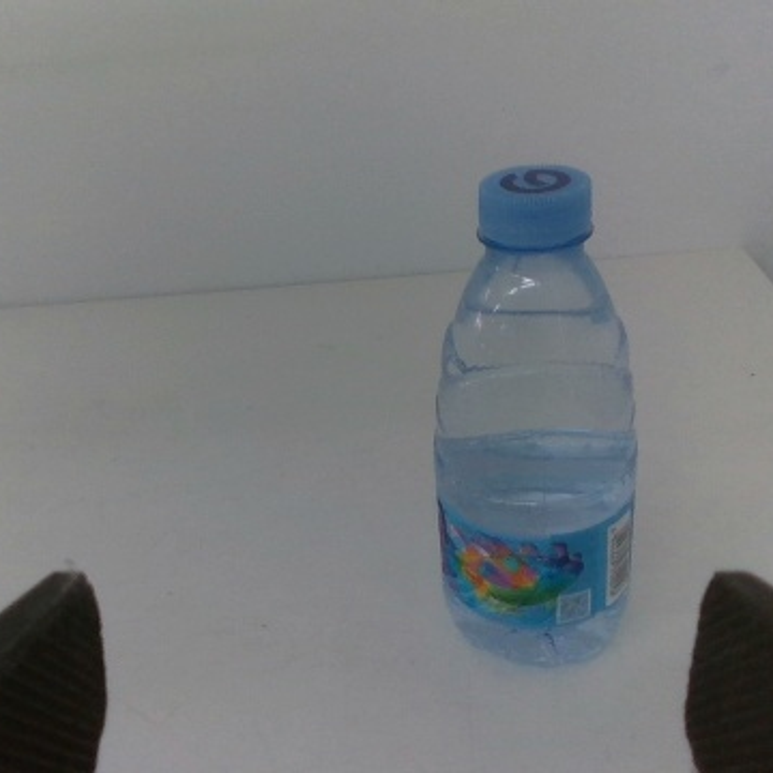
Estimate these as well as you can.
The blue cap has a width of 2.9cm.
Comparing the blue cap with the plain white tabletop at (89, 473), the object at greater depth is the plain white tabletop.
